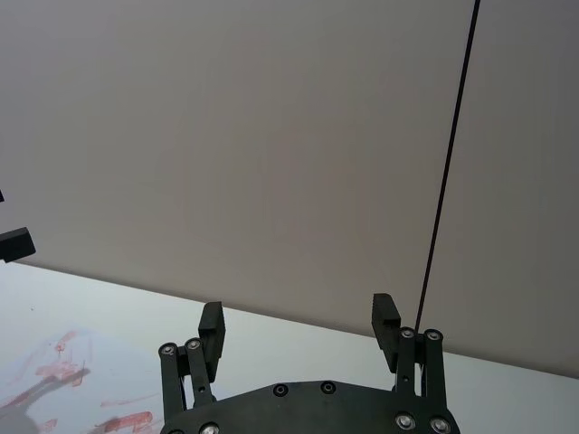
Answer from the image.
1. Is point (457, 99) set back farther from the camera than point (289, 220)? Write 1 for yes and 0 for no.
0
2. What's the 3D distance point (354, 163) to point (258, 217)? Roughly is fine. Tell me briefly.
Best guess: 14 cm.
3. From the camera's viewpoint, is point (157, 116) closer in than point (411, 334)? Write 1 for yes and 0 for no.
0
